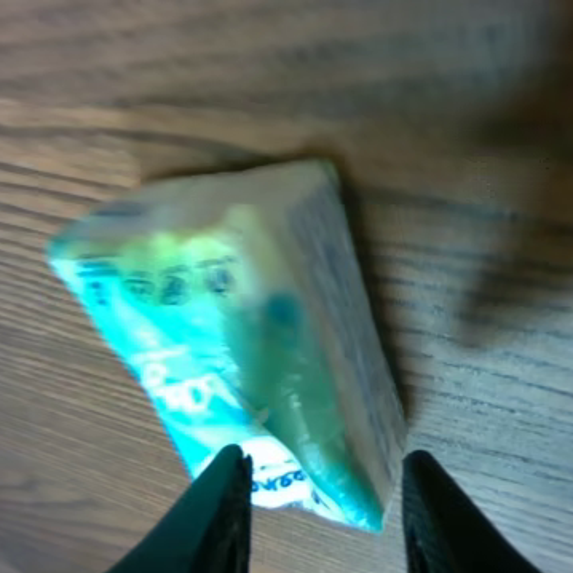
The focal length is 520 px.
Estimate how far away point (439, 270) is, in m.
0.101
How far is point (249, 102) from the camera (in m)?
0.097
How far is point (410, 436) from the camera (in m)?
0.127
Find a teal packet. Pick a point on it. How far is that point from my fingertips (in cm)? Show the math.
Where the fingertips would meet: at (339, 475), depth ~ 9.5 cm
Teal packet: at (208, 268), depth ~ 8.2 cm
Ahead = object depth - fingertip depth = 8.2 - 9.5 = -1.3 cm
Right of the fingertips ~ -2.1 cm
Down from the fingertips ~ -3.7 cm
Distance = sqrt(ahead**2 + right**2 + down**2) = sqrt((-1.3)**2 + (-2.1)**2 + (-3.7)**2) = 4.4 cm
